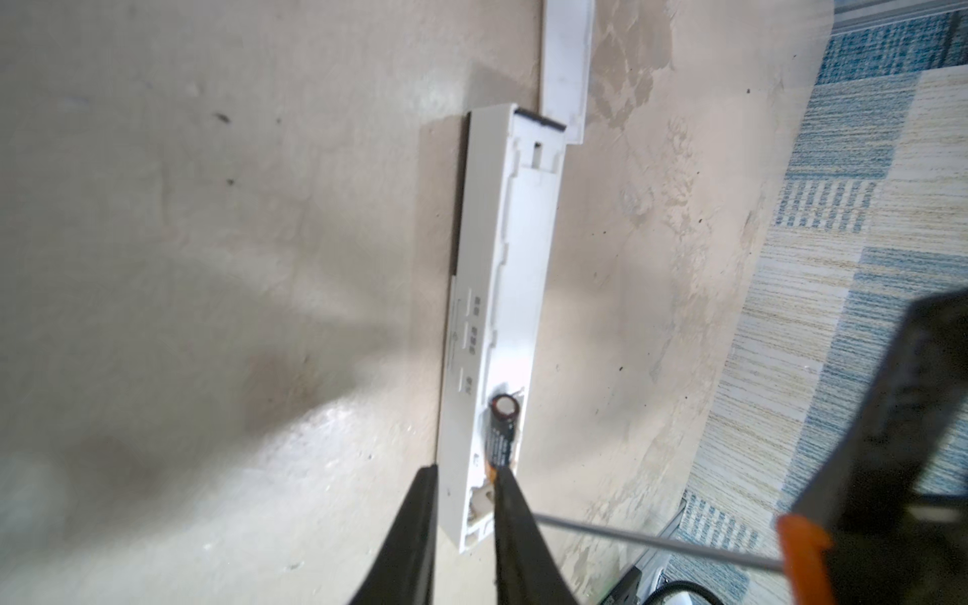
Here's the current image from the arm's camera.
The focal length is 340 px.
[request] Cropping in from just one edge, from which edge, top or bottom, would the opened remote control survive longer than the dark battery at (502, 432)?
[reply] bottom
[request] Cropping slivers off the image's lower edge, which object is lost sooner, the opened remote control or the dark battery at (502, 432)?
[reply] the dark battery
